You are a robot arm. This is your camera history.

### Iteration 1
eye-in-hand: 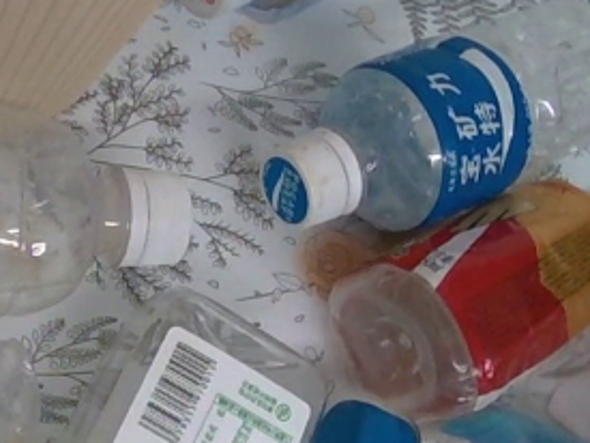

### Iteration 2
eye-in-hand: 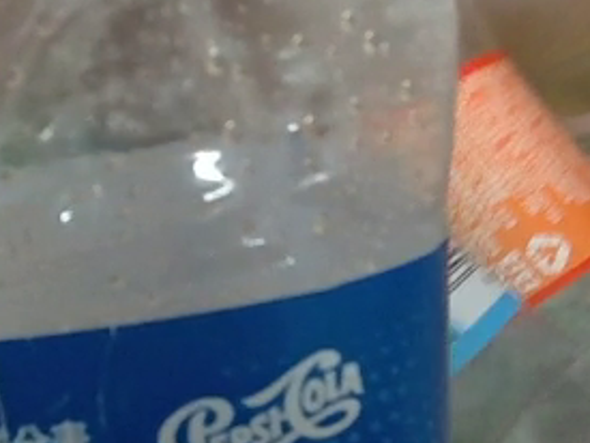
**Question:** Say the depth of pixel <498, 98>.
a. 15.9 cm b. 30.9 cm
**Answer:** a. 15.9 cm

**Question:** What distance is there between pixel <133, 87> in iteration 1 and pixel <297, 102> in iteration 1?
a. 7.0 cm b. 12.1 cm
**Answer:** a. 7.0 cm

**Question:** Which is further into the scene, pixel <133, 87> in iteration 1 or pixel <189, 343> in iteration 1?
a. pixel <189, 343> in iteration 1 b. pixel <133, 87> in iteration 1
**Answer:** b. pixel <133, 87> in iteration 1

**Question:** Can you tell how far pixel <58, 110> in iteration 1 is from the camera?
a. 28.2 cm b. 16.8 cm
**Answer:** a. 28.2 cm

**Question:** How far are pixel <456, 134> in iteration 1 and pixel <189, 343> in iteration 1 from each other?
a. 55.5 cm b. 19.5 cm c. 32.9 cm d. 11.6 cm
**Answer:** d. 11.6 cm

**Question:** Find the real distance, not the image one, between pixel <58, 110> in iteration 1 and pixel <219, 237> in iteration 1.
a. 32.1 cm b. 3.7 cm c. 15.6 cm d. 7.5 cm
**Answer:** d. 7.5 cm

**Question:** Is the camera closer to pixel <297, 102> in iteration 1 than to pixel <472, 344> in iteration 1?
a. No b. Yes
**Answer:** a. No

